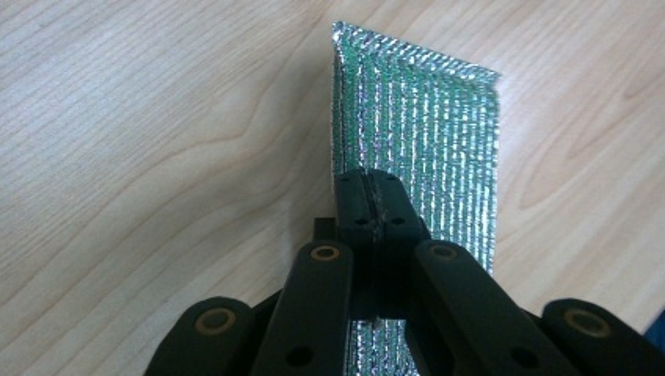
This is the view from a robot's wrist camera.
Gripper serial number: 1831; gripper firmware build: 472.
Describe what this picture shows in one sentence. A black robotic gripper is positioned over a shiny green and silver ribbed item lying on a light wood-grain surface.
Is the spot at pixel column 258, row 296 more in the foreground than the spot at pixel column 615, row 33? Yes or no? yes
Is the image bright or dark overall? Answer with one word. Bright
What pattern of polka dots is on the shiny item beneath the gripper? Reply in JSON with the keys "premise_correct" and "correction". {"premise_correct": false, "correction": "The shiny item has ribbed stripes, not polka dots."}
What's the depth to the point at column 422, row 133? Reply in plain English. Around 134 millimetres.
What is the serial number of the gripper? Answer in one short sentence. The gripper's serial number is 1831.
